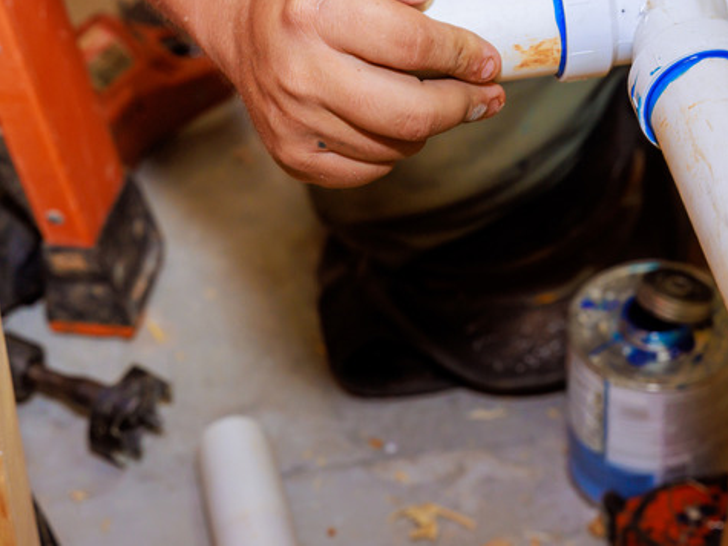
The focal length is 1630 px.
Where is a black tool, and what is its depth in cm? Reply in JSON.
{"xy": [94, 399], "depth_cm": 113.1}
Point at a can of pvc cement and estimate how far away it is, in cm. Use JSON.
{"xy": [650, 381], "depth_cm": 99.5}
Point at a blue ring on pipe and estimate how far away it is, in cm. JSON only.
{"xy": [679, 72], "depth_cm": 69.1}
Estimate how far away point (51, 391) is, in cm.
116.1
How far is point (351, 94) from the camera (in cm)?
74.7
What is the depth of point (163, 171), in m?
1.438
